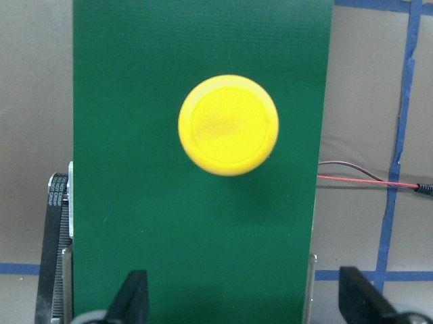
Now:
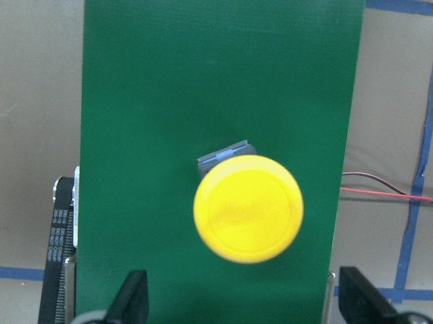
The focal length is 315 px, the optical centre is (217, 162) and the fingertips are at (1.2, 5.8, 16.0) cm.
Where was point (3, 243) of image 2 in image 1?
[0, 240]
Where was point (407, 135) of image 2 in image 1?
[383, 125]
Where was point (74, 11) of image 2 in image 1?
[63, 15]
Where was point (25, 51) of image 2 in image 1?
[17, 55]
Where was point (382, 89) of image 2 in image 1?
[357, 82]
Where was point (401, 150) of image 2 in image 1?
[377, 140]
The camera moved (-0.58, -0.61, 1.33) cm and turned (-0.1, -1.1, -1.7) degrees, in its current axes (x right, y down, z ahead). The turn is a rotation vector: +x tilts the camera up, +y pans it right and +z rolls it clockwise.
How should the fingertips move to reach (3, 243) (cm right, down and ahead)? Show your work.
Match in image 1: (0, 240)
Lens distortion: small
With the camera's turn undone = (0, 240) rotated by (0.1, 1.1, 1.7) degrees = (7, 232)
Disparity in y = 232 − 243 = -11 px
Pixels from centre = 232 − 162 = 70 px
Depth = (focal length × move down − pixels from centre × move ahead) / disparity = (315 × (-0.61) − 70 × 1.33) / (-11) = (-192.15 − 93.1) / (-11) = -285.25 / (-11) = 25.9 cm
Right of the camera ≈ -17.8 cm
Down from the camera ≈ 6.8 cm
From the fingertips = (right, down, depth) − fingertips = (-17.8, 6.8, 25.9) − (1.2, 5.8, 16.0) = (-19.0, 1.0, 9.9) cm
Would the fingertips close on that exact spot? no
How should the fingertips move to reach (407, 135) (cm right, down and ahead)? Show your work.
Match in image 1: (383, 125)
Lens distortion: small, but there's too little parallax to triangulate reliably
Estimated depth ≈ 25.4 cm
Right of the camera = (x − centre x) × depth / focal length = (407 − 217) × 25.4 / 315 = 15.3 cm
Down from the camera = (y − centre y) × depth / focal length = (135 − 162) × 25.4 / 315 = -2.2 cm
From the fingertips = (right, down, depth) − fingertips = (15.3, -2.2, 25.4) − (1.2, 5.8, 16.0) = (14.1, -8.0, 9.4) cm
Would the fingertips close on that exact spot? no
